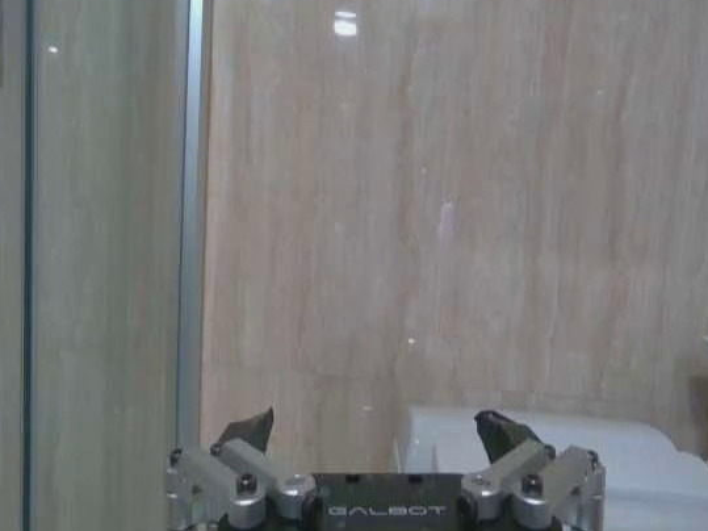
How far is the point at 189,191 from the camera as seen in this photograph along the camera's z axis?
0.705 meters

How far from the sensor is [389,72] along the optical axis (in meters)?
0.753

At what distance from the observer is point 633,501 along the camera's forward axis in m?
0.439

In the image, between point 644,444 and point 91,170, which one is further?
point 91,170

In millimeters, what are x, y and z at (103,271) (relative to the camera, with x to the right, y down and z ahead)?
(-422, 8, 720)

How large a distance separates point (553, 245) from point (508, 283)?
0.095 meters

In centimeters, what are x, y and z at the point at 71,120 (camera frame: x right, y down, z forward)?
(-47.5, -18.2, 72.9)

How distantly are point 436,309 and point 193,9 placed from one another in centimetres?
55.4

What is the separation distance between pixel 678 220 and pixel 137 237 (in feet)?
3.089

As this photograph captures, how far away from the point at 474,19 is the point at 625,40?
0.899ft

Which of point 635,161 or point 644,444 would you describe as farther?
point 635,161

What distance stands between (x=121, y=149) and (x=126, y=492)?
42.5 cm

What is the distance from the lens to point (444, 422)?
0.615 metres

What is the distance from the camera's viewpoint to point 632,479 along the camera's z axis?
45.8 centimetres

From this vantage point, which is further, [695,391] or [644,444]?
[695,391]

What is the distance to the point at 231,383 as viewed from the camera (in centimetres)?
72.7

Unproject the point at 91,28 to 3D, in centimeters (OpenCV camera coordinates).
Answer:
(-44.0, -29.6, 73.1)

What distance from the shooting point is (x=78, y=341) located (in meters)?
0.720

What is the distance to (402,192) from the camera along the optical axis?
75.3cm

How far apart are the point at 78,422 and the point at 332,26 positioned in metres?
0.659

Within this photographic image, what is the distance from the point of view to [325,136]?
74.8cm
